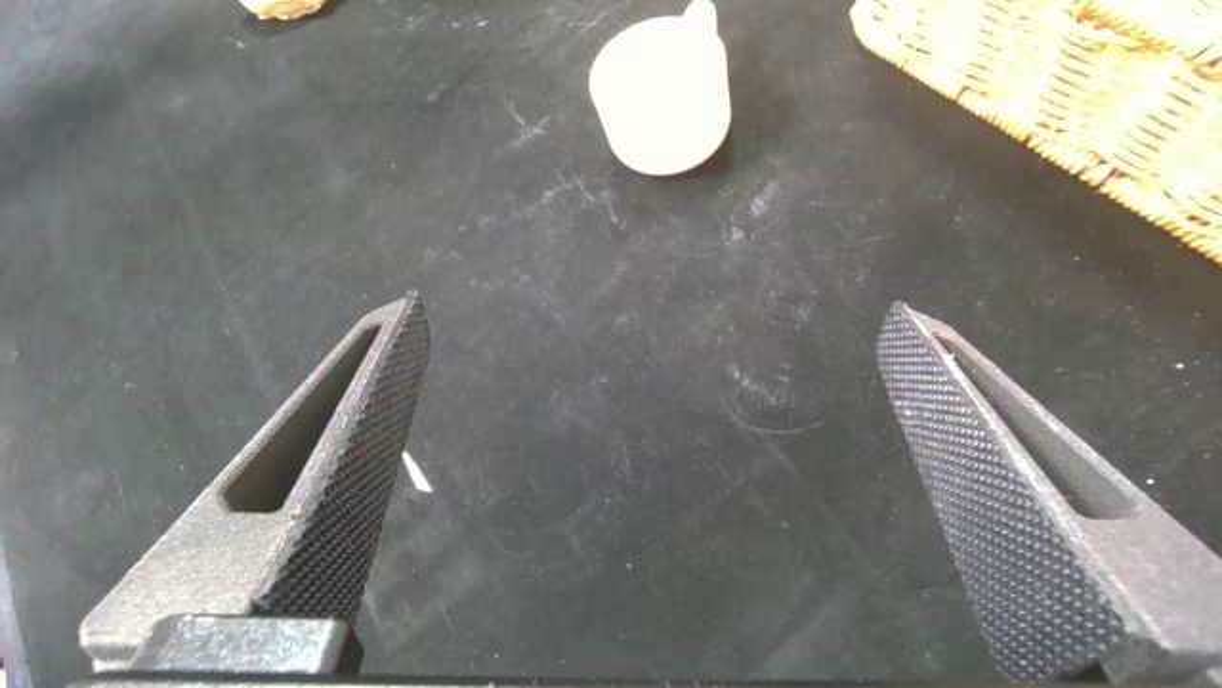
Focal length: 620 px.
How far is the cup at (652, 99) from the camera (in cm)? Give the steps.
Actual size ≈ 5.4 cm
Edge pixels: (600, 120), (727, 72)
Size in the image = √((727 − 600)² + (120 − 72)²) = 136 px
Depth = focal length × actual size ÷ size in the image = 620 × 5.4 ÷ 136 = 24.6 cm
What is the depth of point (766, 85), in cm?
27.8
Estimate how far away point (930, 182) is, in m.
0.24
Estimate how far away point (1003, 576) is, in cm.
8.5
